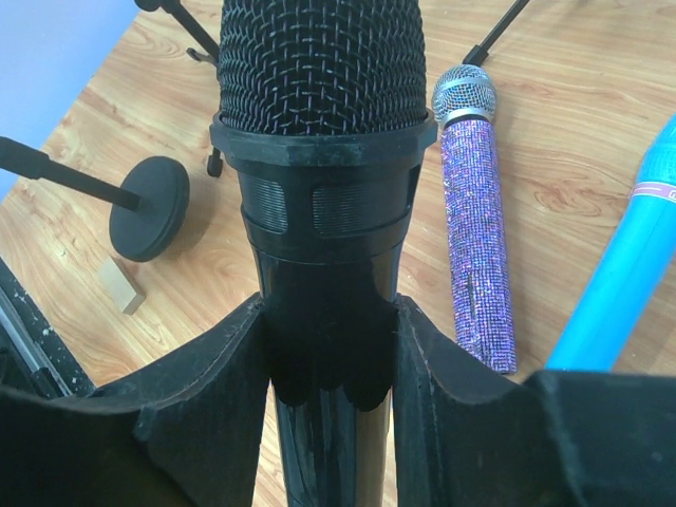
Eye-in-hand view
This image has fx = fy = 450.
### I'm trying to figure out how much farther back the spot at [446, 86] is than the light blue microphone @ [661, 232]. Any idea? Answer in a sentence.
I'd say 86 millimeters.

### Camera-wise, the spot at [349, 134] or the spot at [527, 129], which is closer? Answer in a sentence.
Pretty sure it's the spot at [349, 134].

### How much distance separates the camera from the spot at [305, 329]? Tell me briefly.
Close to 114 millimeters.

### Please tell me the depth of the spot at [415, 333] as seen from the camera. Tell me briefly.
About 105 millimeters from the camera.

